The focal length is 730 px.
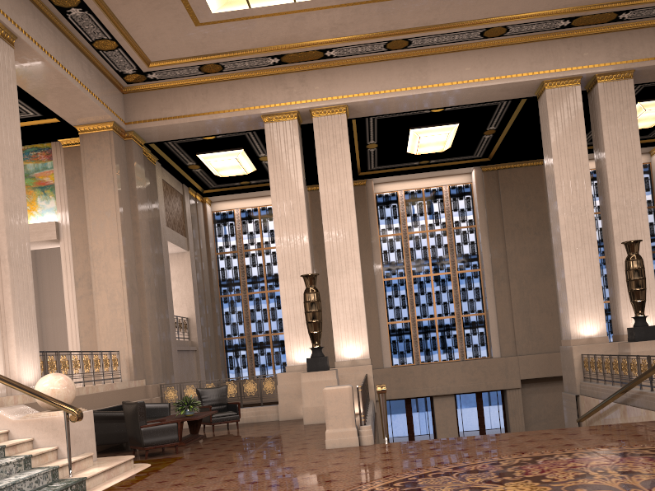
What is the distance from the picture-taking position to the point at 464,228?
73.4 feet

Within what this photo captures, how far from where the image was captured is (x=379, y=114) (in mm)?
16281

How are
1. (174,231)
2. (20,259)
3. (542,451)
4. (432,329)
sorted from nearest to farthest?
(542,451) < (20,259) < (174,231) < (432,329)

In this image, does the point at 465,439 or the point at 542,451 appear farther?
the point at 465,439

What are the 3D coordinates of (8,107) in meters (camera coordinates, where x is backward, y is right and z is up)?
(-10.66, -4.57, 1.96)

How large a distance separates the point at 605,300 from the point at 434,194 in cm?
601

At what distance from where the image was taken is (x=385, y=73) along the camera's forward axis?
15382 mm

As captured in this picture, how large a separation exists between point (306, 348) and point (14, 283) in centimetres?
643

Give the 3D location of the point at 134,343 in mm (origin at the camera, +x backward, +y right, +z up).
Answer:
(-14632, -3934, -1986)

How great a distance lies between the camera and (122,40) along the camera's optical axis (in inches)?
535

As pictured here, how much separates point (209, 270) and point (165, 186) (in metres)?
4.01

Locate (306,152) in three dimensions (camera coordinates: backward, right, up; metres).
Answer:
(-18.68, -0.52, 2.30)

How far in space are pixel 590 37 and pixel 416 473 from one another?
11.3 meters

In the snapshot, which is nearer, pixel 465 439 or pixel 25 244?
pixel 465 439

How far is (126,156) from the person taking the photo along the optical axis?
15713mm

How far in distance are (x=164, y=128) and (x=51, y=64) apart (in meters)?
3.75

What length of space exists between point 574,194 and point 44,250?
53.6 feet

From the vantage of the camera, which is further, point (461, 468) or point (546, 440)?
point (546, 440)

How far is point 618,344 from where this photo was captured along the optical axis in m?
13.5

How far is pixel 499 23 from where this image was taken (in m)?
14.5

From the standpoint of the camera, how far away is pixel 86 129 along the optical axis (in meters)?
15.1

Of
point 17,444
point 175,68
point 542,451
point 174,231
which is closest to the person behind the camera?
point 542,451

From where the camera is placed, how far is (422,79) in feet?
50.2
